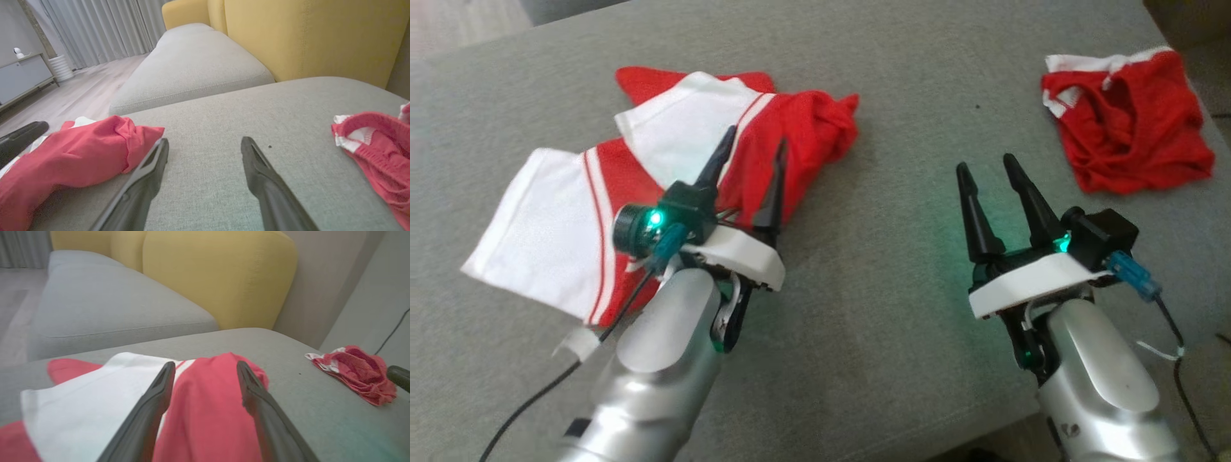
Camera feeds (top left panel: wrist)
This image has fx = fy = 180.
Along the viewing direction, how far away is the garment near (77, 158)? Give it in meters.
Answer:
~0.175 meters
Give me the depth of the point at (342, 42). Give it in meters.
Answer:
~0.459 meters
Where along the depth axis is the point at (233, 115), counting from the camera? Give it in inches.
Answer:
~11.6 inches
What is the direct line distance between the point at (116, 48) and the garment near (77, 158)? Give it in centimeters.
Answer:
~388.8 centimeters
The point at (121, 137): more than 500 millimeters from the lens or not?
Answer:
no
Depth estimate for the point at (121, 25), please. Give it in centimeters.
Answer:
~331.1 centimeters
